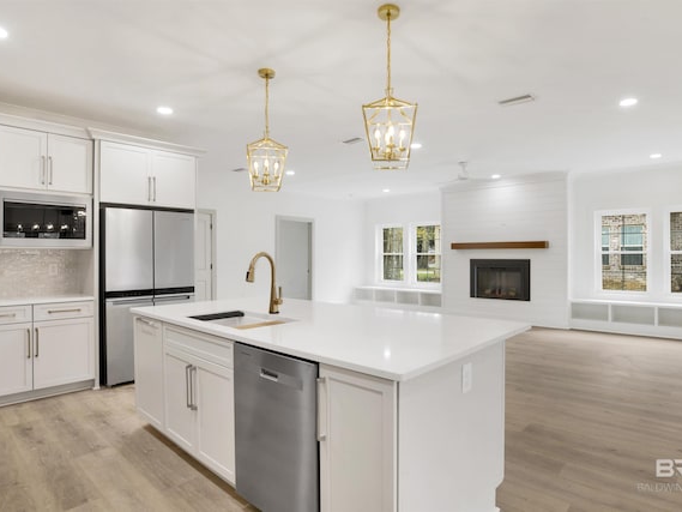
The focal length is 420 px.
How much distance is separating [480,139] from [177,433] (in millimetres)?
4237

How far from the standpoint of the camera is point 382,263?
996 centimetres

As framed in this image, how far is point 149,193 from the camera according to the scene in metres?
4.35

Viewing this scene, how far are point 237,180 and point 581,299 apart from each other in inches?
241

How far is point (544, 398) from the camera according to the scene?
365 centimetres

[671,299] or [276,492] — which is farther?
[671,299]

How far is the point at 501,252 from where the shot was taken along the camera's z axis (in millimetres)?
7540

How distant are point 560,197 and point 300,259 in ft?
16.4

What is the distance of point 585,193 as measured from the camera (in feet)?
22.9

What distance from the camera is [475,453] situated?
6.32ft

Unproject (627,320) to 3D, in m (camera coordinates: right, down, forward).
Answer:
(4.51, 1.02, 6.53)

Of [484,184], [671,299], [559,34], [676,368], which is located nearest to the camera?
[559,34]

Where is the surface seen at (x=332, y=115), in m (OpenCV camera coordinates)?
(-0.08, -1.34, 4.06)

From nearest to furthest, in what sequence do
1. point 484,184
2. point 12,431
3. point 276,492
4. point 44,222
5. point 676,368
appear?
point 276,492, point 12,431, point 44,222, point 676,368, point 484,184

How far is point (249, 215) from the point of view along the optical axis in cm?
763

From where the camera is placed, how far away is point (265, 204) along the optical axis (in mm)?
7885

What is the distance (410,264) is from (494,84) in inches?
249

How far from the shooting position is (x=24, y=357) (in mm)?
3679

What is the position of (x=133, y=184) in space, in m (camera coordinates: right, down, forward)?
(-2.05, -0.71, 4.25)

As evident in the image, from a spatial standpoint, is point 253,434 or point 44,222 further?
point 44,222

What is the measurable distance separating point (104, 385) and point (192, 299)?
3.70 feet

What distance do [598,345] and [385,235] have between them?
5.17 metres

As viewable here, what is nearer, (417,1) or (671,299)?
(417,1)
